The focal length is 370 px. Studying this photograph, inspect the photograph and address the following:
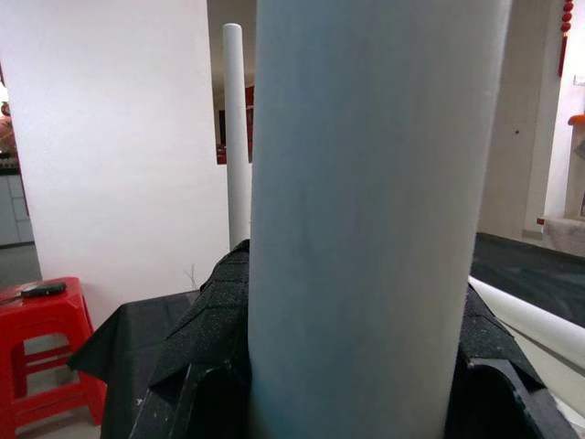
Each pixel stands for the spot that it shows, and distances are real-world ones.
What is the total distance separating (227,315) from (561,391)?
37.4 cm

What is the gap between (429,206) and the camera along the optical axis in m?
0.056

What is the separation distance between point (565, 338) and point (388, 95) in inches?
15.87

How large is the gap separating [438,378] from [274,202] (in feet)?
0.123

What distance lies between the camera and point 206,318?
6.4 cm

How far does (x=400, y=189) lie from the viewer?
2.15 inches

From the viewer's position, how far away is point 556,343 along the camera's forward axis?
13.72 inches

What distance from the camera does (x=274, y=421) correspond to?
0.057m

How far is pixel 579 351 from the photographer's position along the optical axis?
0.334m

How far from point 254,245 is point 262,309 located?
0.010 m

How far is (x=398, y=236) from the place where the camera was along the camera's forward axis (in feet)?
0.181

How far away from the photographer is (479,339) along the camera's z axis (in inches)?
2.44

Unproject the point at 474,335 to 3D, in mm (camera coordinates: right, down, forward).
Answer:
(32, 20, 63)

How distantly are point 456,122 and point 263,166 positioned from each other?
30 mm

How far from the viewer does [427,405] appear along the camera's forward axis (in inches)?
2.23

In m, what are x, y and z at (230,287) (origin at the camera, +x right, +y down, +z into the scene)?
(-0.011, 0.013, 0.069)

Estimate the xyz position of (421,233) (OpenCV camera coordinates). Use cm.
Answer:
(2.0, 0.3, 5.6)
